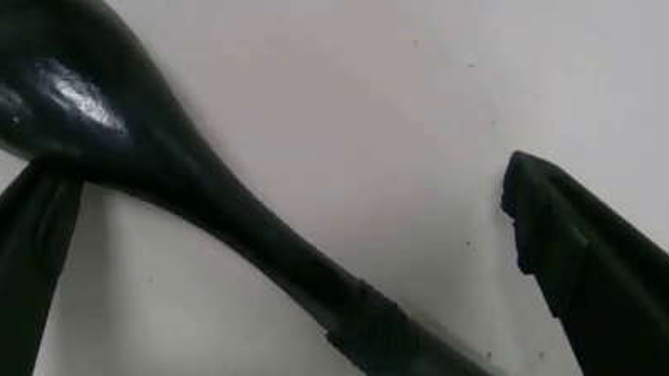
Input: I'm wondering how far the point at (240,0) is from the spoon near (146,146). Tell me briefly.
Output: Roughly 0.052 m in a straight line.
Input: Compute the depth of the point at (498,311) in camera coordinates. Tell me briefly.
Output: The point at (498,311) sits about 0.144 m away.
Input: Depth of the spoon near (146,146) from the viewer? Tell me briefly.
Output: Roughly 0.100 m.
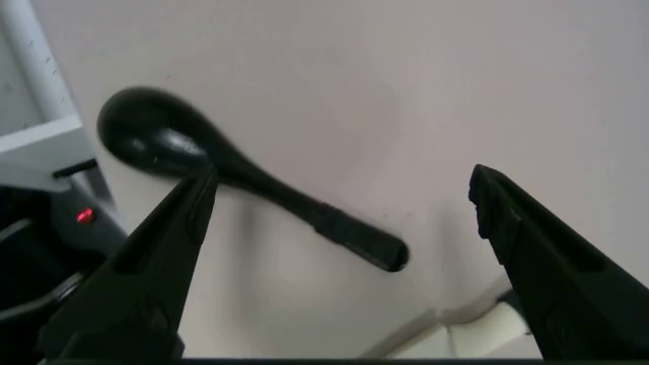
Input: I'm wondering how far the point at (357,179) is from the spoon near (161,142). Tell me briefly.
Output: Roughly 0.102 m in a straight line.
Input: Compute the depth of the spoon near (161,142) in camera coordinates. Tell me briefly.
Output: The spoon near (161,142) sits about 0.144 m away.
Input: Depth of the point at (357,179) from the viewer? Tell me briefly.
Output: Roughly 0.188 m.
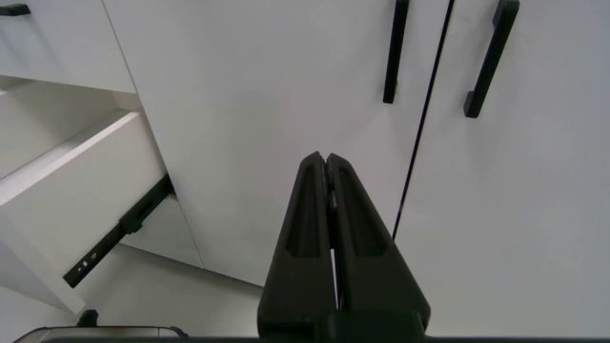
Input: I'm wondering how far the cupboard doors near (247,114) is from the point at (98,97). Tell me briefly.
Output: Roughly 0.537 m in a straight line.
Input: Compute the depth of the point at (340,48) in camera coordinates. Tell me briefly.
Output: The point at (340,48) sits about 0.329 m away.
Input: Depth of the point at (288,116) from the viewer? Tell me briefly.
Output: Roughly 0.400 m.
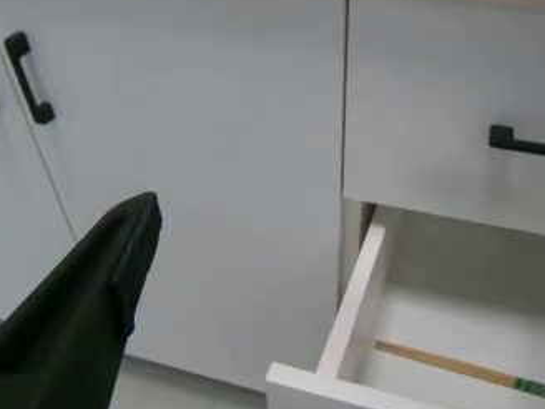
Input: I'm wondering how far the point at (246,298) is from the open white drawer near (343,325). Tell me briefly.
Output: Roughly 0.251 m in a straight line.
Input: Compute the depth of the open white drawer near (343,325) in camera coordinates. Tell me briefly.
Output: The open white drawer near (343,325) sits about 0.505 m away.
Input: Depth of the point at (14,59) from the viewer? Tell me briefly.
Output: Roughly 0.603 m.
